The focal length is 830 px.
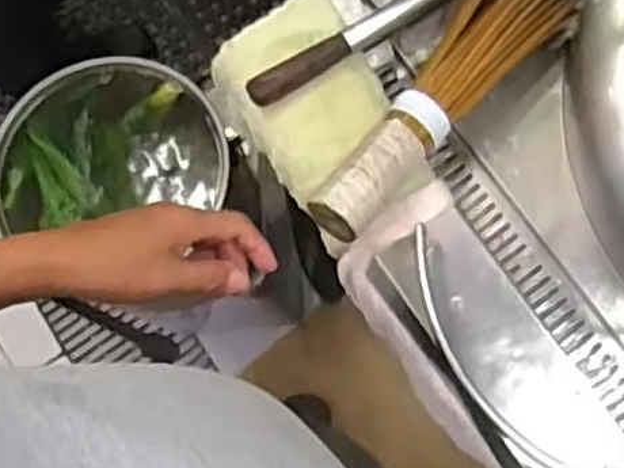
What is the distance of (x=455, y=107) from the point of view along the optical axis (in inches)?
26.53

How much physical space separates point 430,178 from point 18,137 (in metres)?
0.543

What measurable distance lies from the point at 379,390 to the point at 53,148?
667 mm

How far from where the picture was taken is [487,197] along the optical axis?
722mm

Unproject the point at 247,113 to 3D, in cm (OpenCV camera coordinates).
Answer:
(-5.5, -10.7, 74.2)

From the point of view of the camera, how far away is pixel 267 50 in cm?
71.6

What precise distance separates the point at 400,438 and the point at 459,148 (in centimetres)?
74.7

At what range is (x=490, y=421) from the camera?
0.630 meters

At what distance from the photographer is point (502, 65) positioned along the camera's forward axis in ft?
2.233

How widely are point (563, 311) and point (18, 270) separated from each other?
0.427m

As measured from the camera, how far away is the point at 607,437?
2.051 feet

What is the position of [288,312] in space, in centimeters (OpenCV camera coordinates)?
(-3.8, 13.6, 144.8)

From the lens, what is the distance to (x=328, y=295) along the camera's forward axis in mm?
1213

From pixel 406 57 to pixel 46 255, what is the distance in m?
0.387

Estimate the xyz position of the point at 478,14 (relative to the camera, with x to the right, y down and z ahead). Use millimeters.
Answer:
(139, -184, 680)

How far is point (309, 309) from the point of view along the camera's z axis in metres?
1.455

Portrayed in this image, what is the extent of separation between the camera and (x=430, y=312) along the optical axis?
0.647m

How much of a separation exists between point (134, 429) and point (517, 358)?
14.78 inches
